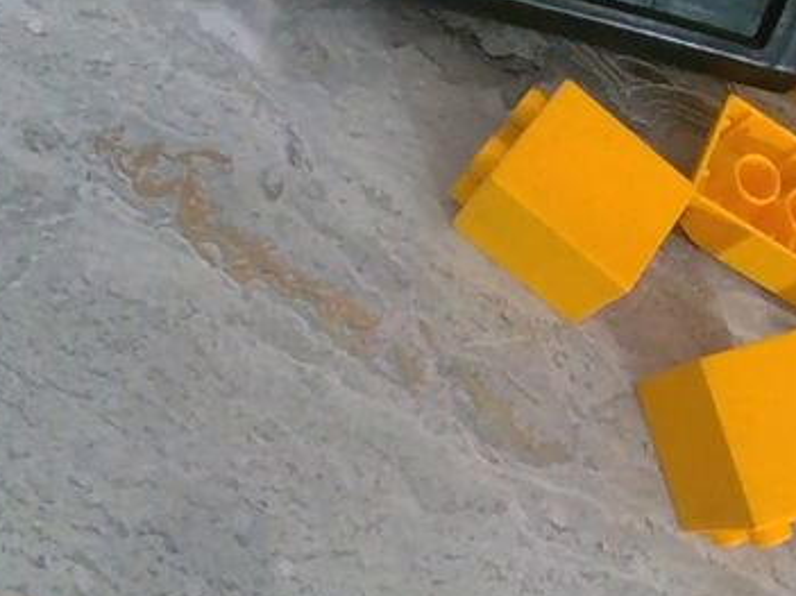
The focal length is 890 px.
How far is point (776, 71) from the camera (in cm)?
21.5
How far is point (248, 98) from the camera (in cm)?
20.2
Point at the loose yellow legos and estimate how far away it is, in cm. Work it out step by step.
Pixel: (574, 200)
Endpoints: (492, 138), (648, 266)
Size in pixels = √((648 − 492)² + (266 − 138)²) = 202 px
Actual size ≈ 4.3 cm
Depth = focal length × actual size / size in pixels = 890 × 4.3 / 202 = 18.9 cm
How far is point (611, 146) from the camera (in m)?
0.195
